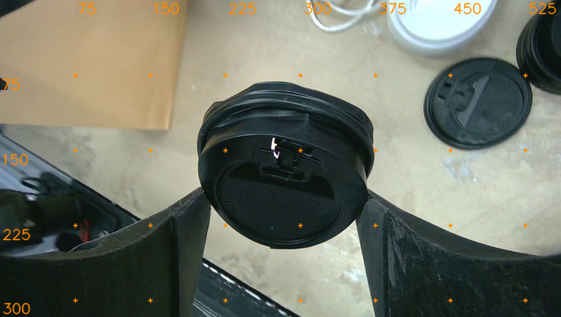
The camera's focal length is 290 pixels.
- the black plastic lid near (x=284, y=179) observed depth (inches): 4.7
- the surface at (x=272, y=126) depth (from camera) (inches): 4.1
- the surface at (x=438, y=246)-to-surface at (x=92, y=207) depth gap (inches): 15.9
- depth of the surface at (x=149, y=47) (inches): 13.7
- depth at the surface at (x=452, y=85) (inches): 10.7
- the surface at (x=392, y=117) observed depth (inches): 12.3
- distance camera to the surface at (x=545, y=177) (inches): 10.6
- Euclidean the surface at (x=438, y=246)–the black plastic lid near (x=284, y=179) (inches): 2.5
